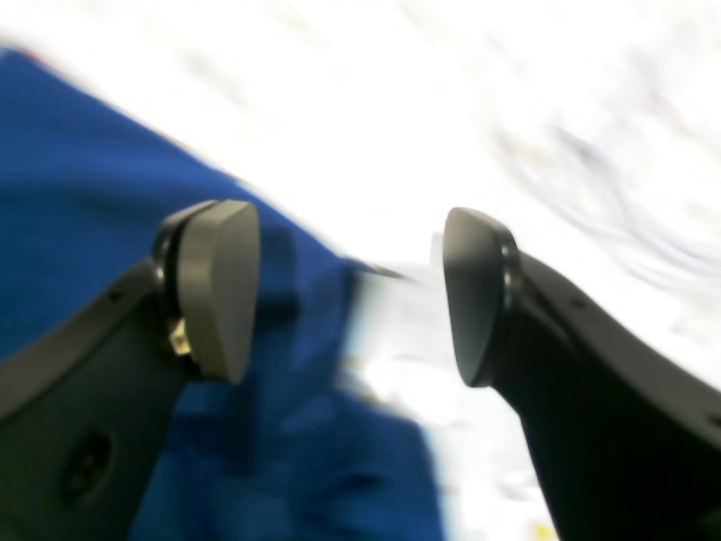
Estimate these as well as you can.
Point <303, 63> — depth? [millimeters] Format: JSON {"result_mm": 156}
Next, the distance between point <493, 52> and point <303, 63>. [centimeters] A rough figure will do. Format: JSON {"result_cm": 7}
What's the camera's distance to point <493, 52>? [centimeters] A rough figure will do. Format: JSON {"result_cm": 15}
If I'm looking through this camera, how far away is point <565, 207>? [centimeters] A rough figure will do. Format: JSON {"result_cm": 15}
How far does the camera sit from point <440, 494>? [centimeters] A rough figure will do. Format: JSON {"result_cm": 17}
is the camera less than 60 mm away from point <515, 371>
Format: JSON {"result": false}
